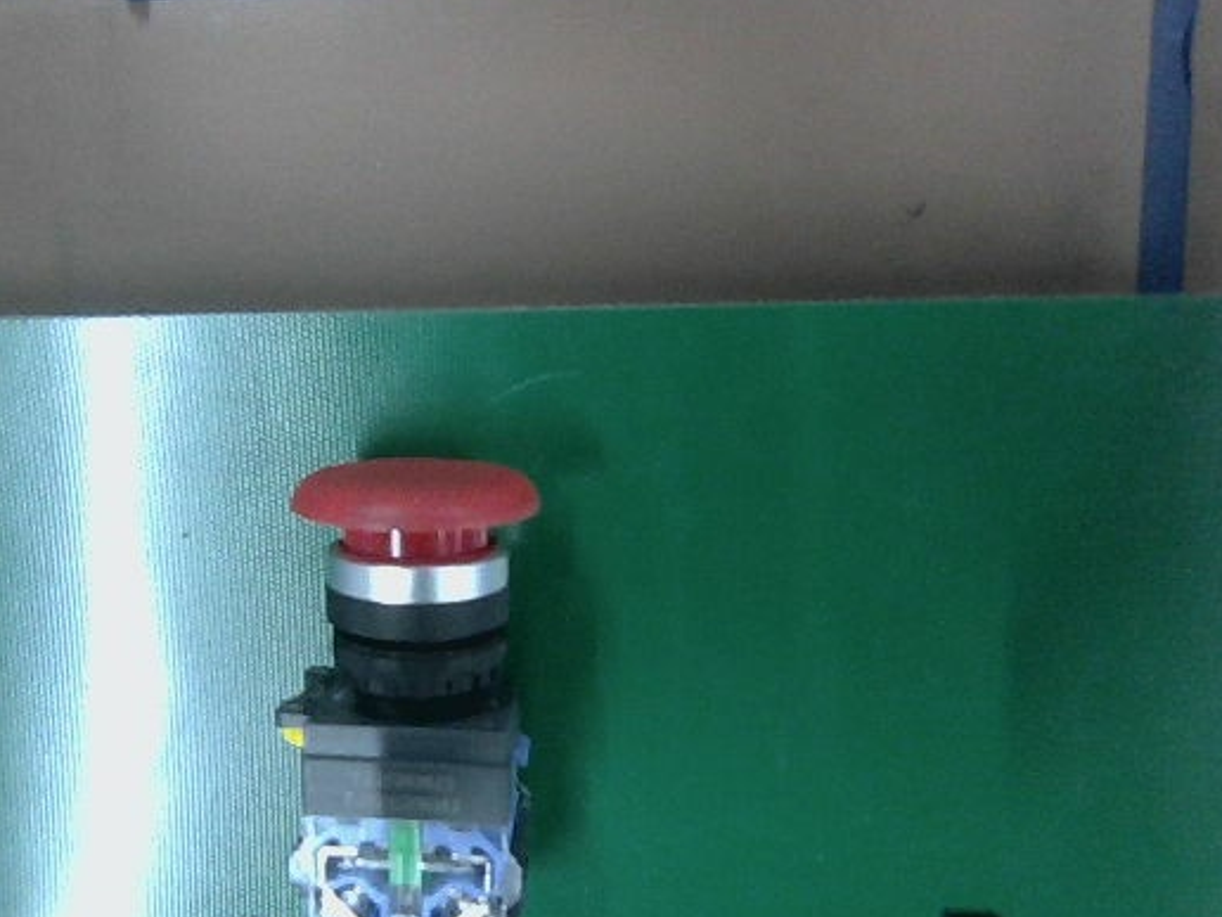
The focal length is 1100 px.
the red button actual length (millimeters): 40
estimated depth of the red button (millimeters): 173
